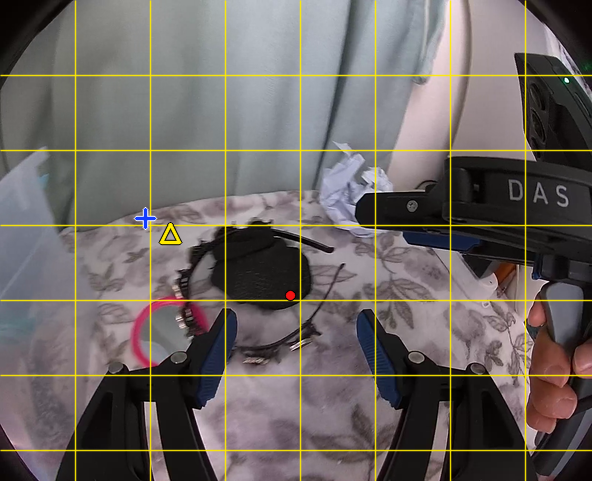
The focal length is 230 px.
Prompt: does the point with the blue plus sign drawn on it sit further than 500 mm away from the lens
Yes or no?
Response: No.

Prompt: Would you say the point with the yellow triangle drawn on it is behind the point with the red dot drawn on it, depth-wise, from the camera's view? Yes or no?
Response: Yes.

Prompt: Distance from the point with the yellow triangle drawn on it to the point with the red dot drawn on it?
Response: Around 189 mm.

